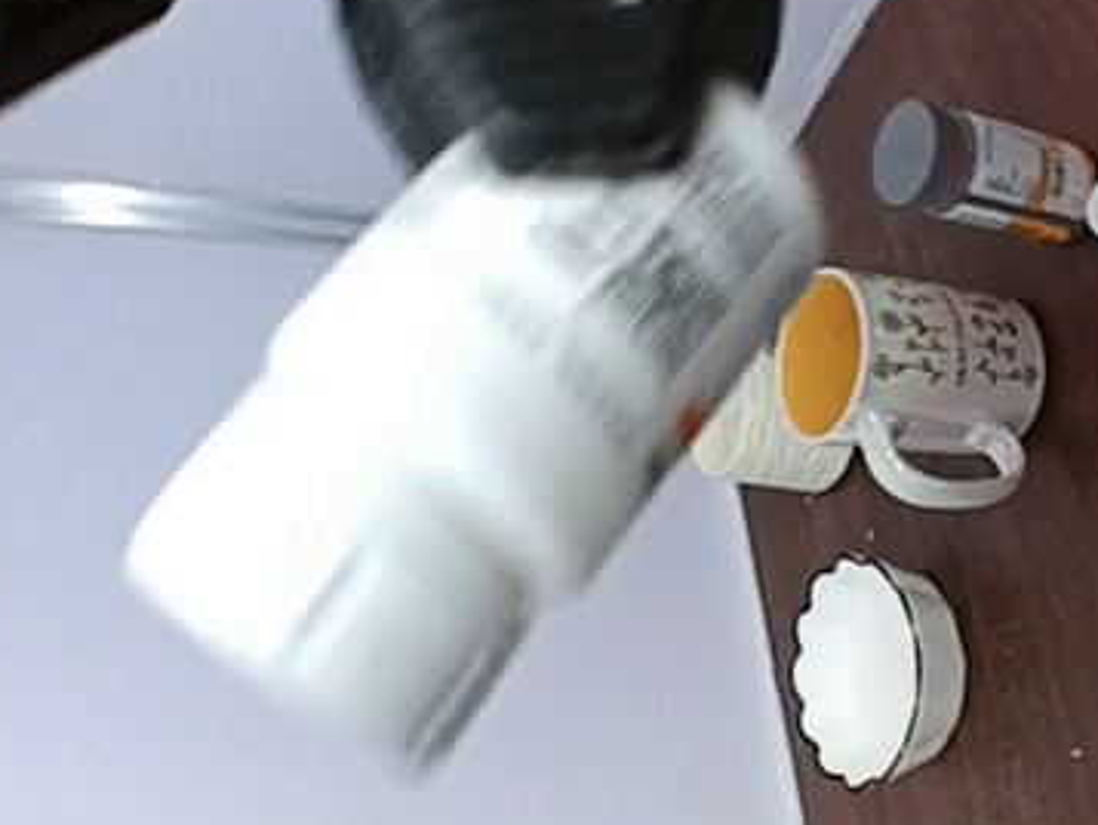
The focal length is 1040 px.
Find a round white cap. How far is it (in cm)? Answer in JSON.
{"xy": [333, 586], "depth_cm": 6.6}
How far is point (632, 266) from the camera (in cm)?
7.7
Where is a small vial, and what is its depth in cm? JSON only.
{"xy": [948, 164], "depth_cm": 45.1}
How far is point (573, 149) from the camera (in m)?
0.075
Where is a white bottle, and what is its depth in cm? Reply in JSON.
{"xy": [462, 417], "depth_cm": 7.1}
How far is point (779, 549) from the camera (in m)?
0.782
